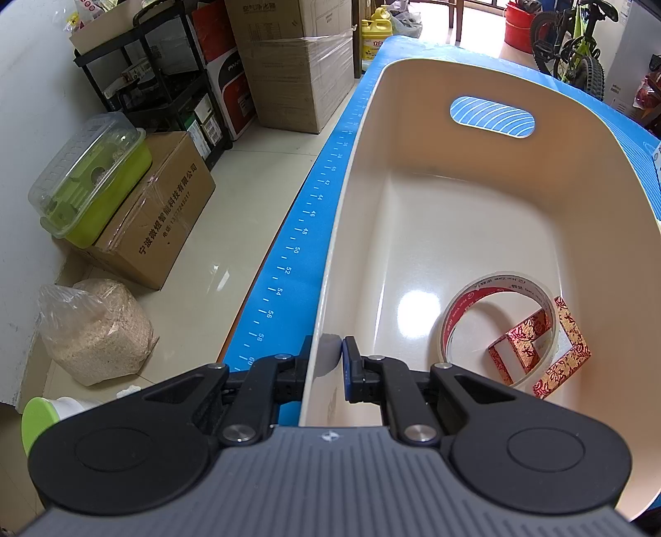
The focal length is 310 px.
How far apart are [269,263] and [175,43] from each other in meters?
0.849

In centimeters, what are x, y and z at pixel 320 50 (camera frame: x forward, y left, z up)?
(73.1, 2.8, 64.6)

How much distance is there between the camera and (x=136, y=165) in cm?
59.5

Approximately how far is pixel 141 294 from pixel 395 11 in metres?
1.726

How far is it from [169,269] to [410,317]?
728mm

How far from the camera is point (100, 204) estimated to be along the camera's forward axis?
52.6 cm

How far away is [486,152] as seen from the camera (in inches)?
9.43

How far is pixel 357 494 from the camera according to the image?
43 mm

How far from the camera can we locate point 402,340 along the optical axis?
0.669 ft

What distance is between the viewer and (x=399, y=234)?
24.4 centimetres

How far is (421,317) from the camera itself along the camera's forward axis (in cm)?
21.1

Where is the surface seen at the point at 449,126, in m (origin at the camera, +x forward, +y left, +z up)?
(0.232, -0.103, 0.126)

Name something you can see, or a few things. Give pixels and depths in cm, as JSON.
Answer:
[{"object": "tape roll", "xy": [495, 326], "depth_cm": 19.9}, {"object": "cream plastic bin", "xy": [474, 198], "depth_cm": 25.5}, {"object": "black shelf", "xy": [165, 91], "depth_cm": 64.1}]

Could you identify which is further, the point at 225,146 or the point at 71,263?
the point at 225,146

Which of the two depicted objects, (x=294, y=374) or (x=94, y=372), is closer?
(x=294, y=374)

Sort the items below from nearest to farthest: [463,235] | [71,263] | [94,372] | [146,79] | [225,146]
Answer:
[463,235] < [94,372] < [146,79] < [71,263] < [225,146]

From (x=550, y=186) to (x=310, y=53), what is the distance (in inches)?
29.59

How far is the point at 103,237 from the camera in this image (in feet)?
1.822
